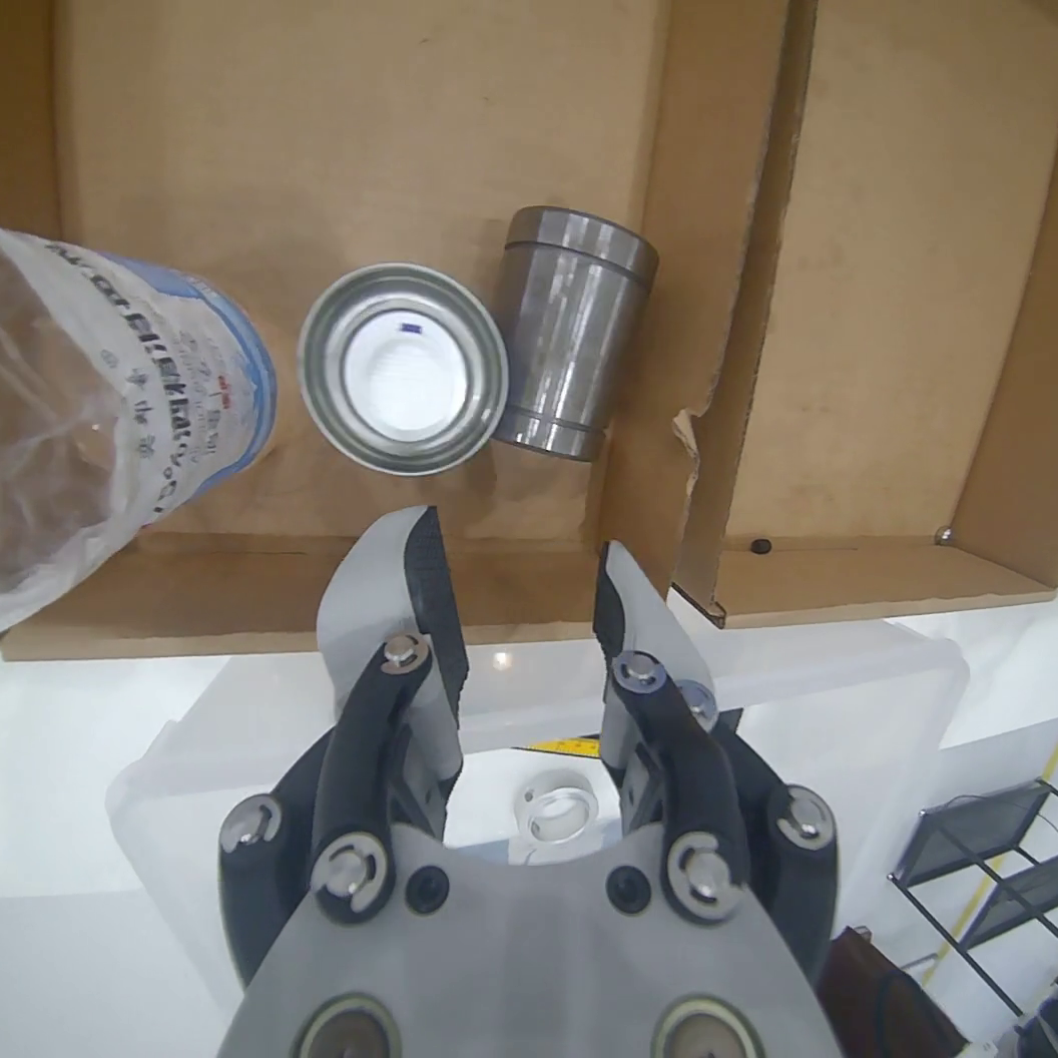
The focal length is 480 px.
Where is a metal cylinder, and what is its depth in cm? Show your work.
Position in the image: (574, 285)
Endpoints: (532, 448), (591, 216)
Span in the image = sqrt((591 - 532)^2 + (448 - 216)^2) = 239 px
True span: about 7.0 cm
Distance = focal length * true span / span in the image = 480 * 7.0 / 239 = 14.1 cm
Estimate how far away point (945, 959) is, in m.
2.271
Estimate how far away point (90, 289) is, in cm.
7.5
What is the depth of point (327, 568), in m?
0.186
